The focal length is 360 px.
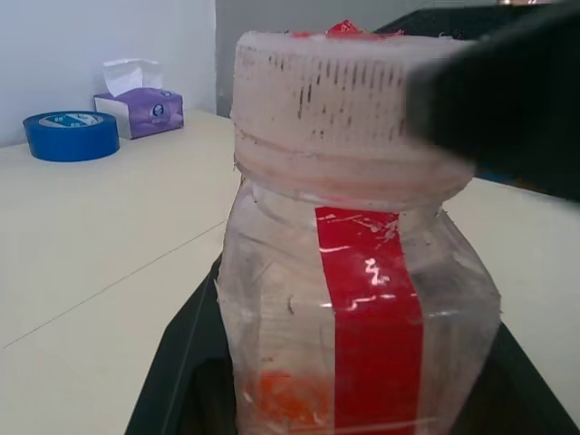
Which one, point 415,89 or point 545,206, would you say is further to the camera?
point 545,206

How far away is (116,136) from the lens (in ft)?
1.780

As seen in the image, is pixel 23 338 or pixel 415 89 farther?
pixel 23 338

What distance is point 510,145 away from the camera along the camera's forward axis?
7.0 cm

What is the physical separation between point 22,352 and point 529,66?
0.933ft

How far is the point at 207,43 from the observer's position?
0.772 metres

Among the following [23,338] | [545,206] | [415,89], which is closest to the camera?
[415,89]

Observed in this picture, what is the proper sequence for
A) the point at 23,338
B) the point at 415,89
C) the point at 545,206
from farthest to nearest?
the point at 545,206 → the point at 23,338 → the point at 415,89

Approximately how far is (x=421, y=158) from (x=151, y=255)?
0.965 ft

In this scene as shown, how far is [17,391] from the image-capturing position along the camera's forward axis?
0.197 m

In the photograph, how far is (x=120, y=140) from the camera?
590mm

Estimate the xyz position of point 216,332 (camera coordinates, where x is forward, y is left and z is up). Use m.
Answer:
(0.063, 0.013, -0.020)

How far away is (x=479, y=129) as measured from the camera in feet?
0.224

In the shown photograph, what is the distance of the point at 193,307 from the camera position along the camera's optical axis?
0.071 metres

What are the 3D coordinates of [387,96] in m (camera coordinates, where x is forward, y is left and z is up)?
(0.062, -0.017, 0.021)

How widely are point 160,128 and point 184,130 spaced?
45mm

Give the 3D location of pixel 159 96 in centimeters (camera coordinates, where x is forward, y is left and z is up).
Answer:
(61.9, 22.7, 21.2)

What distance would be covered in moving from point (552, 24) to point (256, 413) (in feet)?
0.299

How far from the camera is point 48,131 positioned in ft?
1.556

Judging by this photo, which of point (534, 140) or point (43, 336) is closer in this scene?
point (534, 140)

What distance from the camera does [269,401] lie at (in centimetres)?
6.0

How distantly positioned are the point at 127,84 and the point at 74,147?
0.179 m

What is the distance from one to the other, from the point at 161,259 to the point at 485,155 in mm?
291
